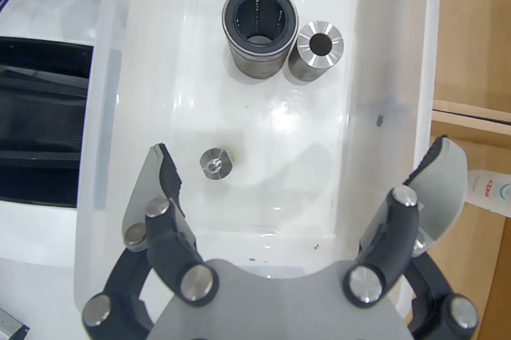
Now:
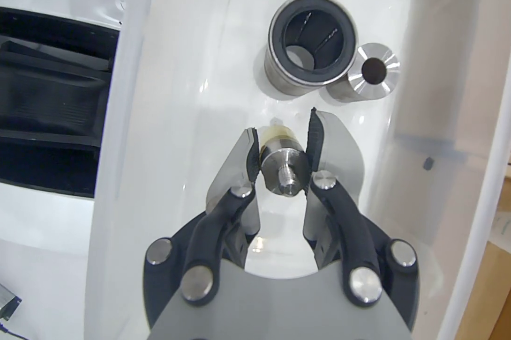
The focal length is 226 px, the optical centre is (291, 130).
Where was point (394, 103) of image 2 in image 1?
[353, 79]
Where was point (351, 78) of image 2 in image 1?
[301, 52]
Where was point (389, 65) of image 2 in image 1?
[334, 39]
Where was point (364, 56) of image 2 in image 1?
[311, 32]
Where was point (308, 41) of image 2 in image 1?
[267, 29]
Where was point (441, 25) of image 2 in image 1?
[380, 4]
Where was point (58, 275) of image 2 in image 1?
[63, 290]
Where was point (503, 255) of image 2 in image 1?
[482, 212]
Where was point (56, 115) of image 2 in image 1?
[54, 134]
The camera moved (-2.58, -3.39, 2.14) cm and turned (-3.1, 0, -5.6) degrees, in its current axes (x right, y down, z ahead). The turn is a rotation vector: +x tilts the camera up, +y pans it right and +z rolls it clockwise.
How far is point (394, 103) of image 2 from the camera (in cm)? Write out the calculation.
In image 1: (353, 79)
Lens distortion: small
Corrected for the turn = (353, 79) rotated by (3.1, 0, 5.6) degrees = (359, 72)
Disparity in x = 359 - 394 = -35 px
Pixels from centre = 359 - 291 = 68 px
Depth = (focal length × move right - pixels from centre × move ahead) / disparity = (226 × (-2.58) - 68 × 2.14) / (-35) = (-583.08 - 145.52) / (-35) = -728.6 / (-35) = 20.8 cm
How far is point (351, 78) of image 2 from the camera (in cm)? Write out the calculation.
In image 1: (301, 52)
Lens distortion: small
Corrected for the turn = (301, 52) rotated by (3.1, 0, 5.6) degrees = (310, 39)
Disparity in x = 310 - 351 = -41 px
Pixels from centre = 310 - 291 = 19 px
Depth = (focal length × move right - pixels from centre × move ahead) / disparity = (226 × (-2.58) - 19 × 2.14) / (-41) = (-583.08 - 40.66) / (-41) = -623.74 / (-41) = 15.2 cm
